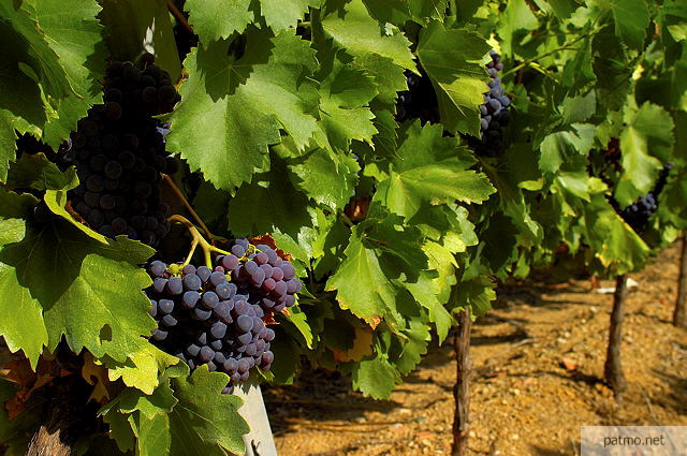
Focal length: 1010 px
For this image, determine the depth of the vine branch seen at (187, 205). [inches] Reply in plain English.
It's 42.7 inches away.

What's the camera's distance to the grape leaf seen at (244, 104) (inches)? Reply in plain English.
Roughly 38.3 inches.

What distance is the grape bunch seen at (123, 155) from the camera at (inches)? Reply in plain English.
39.0 inches from the camera.

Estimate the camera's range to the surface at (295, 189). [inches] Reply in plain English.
The camera is 42.6 inches from the surface at (295, 189).

